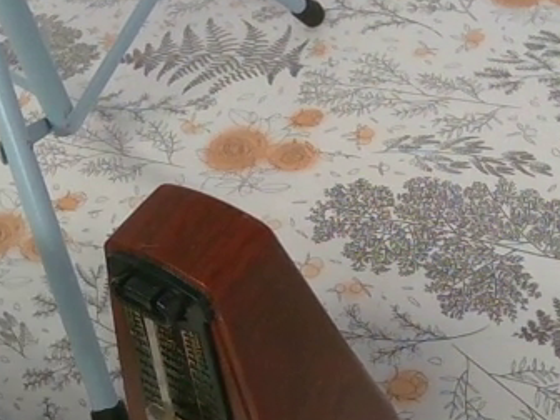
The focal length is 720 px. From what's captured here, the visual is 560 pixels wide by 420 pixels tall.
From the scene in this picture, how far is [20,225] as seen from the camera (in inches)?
18.73

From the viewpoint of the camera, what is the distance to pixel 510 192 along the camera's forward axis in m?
0.438

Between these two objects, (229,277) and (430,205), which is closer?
(229,277)

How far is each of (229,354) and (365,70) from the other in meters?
0.407

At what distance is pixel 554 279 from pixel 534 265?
1.4 centimetres

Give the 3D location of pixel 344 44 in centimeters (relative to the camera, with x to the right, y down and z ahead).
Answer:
(4.9, -12.8, 56.6)

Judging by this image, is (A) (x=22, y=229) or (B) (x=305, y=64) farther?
(B) (x=305, y=64)

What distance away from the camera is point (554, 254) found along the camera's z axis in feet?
1.319

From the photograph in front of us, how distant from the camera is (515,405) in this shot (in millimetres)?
343

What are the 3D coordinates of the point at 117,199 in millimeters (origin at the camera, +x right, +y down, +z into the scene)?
(-110, -7, 481)

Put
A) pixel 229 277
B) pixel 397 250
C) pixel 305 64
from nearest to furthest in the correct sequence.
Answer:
pixel 229 277
pixel 397 250
pixel 305 64

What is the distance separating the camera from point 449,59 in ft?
1.762

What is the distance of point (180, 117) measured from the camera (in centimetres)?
53.1

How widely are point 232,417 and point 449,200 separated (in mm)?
299

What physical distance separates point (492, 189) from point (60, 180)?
0.290 meters

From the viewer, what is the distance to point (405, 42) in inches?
21.95

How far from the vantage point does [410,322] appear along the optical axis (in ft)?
1.257

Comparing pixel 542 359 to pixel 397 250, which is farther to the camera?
pixel 397 250

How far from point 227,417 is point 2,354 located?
27.9cm

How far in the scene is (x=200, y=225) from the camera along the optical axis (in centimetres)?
17.8

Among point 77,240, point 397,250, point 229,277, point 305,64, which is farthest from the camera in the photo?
point 305,64

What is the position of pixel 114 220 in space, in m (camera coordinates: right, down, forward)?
(-0.109, 0.008, 0.467)

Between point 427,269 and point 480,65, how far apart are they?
19.2cm
